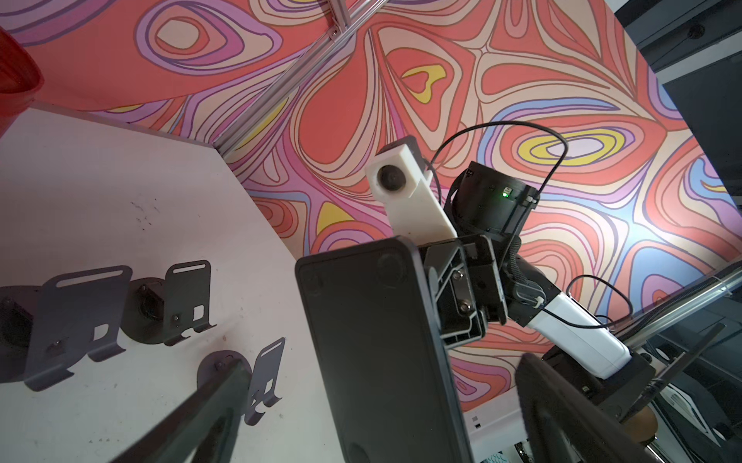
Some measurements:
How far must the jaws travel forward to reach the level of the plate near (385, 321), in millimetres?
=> 23 millimetres
